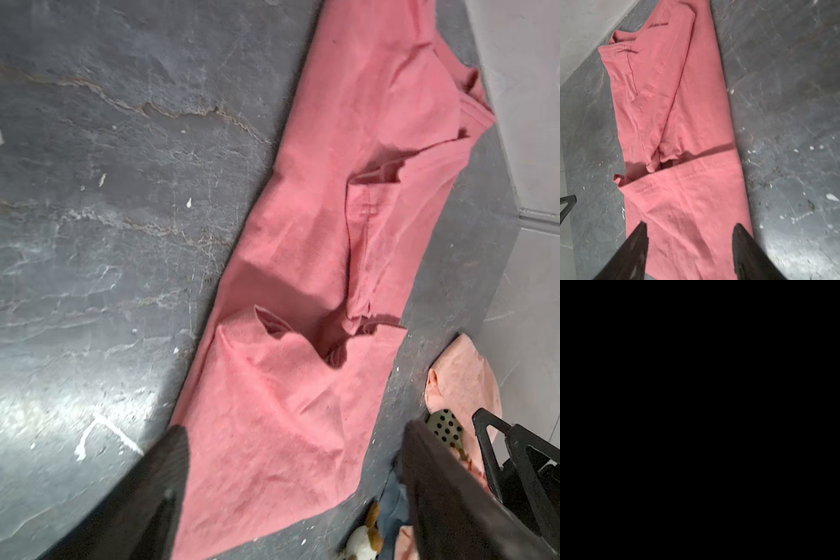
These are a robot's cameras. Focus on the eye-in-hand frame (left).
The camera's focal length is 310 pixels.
<question>Do we move right or left to line up with the red t-shirt at (309, 290)?</question>
<answer>right</answer>
<question>How far is the red t-shirt at (309, 290) in front of your fingers, counting only the gripper's forward direction?</question>
<answer>13.9 cm</answer>
